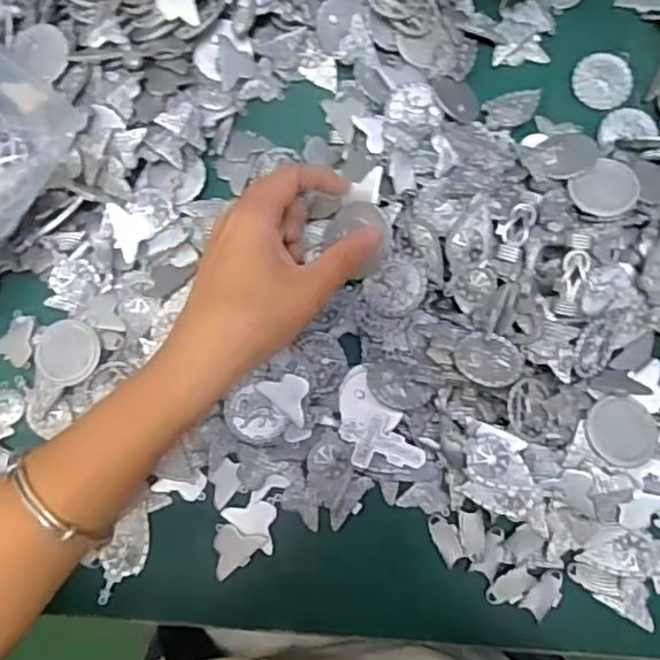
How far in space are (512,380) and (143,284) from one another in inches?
9.05

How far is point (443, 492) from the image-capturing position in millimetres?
388

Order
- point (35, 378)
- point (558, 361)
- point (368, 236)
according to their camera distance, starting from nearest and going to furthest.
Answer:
point (368, 236) < point (558, 361) < point (35, 378)

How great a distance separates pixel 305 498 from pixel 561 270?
19.7 cm

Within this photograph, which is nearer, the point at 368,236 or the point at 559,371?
the point at 368,236

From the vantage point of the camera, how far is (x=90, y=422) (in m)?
0.307

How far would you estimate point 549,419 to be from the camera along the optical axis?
369 mm

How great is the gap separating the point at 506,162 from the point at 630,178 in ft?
0.238

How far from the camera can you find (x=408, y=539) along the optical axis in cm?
38.5

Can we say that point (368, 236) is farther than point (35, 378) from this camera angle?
No

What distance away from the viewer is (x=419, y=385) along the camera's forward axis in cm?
37.7

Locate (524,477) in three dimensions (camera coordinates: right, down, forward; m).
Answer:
(0.110, 0.083, 0.370)

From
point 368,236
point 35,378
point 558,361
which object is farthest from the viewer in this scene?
point 35,378

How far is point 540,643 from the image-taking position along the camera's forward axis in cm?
37.5

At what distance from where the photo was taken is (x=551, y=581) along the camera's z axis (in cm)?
37.5

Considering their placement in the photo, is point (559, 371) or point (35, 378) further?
point (35, 378)

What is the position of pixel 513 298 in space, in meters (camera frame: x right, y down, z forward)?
(0.105, -0.018, 0.375)

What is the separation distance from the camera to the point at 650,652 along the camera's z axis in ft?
1.217

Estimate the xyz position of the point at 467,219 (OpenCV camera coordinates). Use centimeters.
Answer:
(7.8, -6.3, 37.3)

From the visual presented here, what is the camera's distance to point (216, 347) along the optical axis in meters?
0.295

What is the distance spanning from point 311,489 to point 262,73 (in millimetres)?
269

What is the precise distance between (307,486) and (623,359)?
0.204 meters

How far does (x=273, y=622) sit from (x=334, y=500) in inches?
3.14
